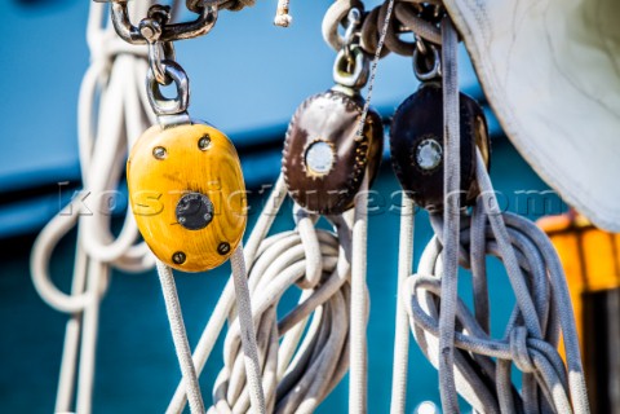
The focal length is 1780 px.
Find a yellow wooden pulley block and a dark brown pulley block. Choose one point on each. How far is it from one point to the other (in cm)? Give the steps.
Yellow wooden pulley block: pixel (187, 194), depth ≈ 160.4 cm
Dark brown pulley block: pixel (430, 149), depth ≈ 180.3 cm
Offset across the image ≈ 23.7 cm
Depth offset = 180.3 − 160.4 = 19.9 cm
Distance = √(offset across the image² + depth offset²) = √(23.7² + 19.9²) = 30.9 cm
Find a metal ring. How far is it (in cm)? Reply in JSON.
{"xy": [168, 102], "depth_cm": 162.6}
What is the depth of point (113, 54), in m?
2.40
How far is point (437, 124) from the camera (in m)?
1.80
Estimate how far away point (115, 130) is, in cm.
234.1
